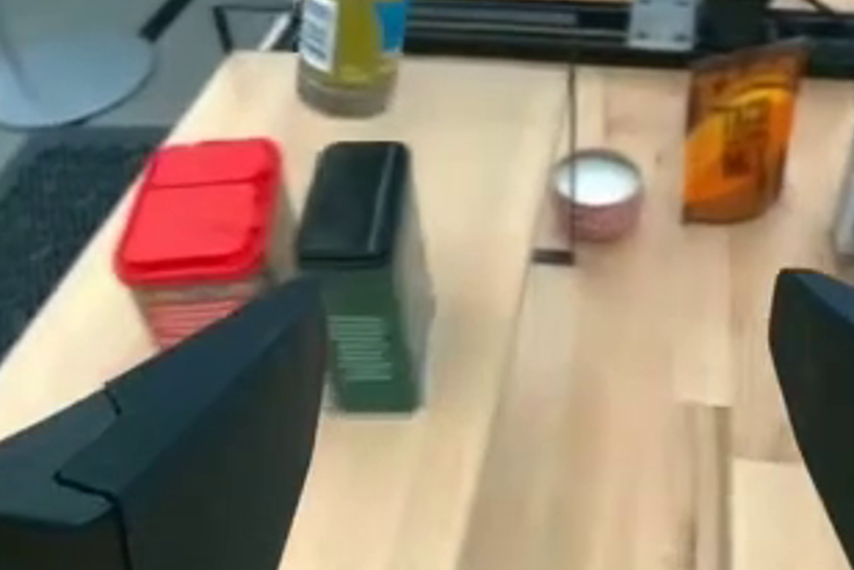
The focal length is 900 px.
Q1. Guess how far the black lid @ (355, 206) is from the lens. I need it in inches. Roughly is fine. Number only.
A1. 11

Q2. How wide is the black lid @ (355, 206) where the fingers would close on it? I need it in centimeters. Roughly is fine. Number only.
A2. 3

